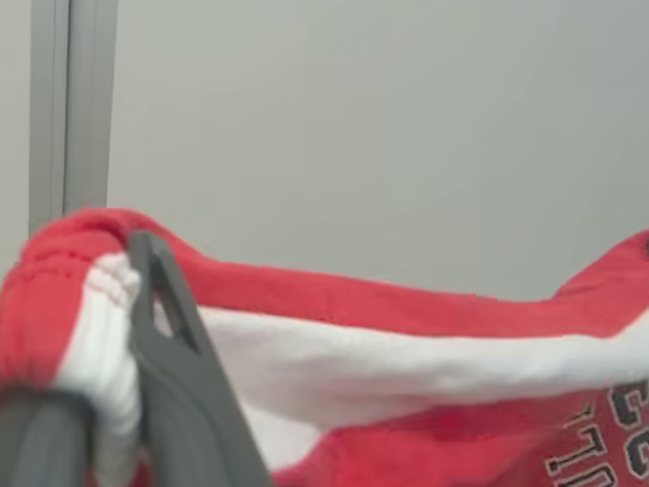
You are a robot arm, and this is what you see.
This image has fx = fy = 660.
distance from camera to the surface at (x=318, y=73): 603 mm
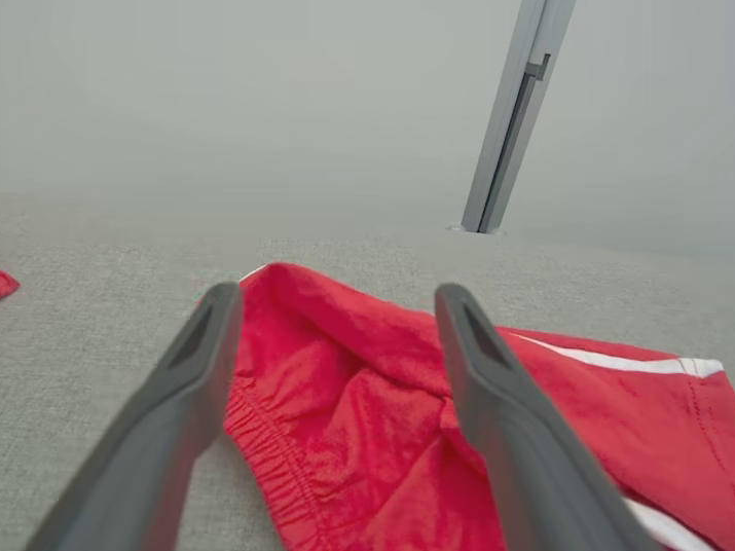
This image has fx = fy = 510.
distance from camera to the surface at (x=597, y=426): 216 mm
